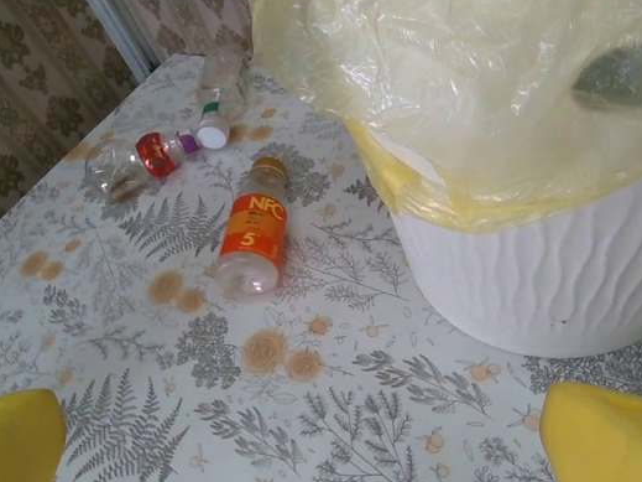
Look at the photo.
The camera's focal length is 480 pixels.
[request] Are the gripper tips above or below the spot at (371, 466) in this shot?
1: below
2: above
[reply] 2: above
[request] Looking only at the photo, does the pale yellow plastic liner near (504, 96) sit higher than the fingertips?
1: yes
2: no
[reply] 1: yes
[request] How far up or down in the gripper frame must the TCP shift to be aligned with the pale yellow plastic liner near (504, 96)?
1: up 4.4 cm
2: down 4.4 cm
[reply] 1: up 4.4 cm
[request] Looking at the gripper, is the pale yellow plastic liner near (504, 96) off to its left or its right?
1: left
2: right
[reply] 2: right
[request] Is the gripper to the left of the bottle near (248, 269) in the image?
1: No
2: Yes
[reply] 1: No
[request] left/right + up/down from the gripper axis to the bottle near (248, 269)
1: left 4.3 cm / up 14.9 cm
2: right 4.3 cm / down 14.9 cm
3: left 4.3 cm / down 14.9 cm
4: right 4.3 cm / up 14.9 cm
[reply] 3: left 4.3 cm / down 14.9 cm
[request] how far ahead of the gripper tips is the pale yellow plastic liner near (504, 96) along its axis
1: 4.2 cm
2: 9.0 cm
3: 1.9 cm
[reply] 2: 9.0 cm
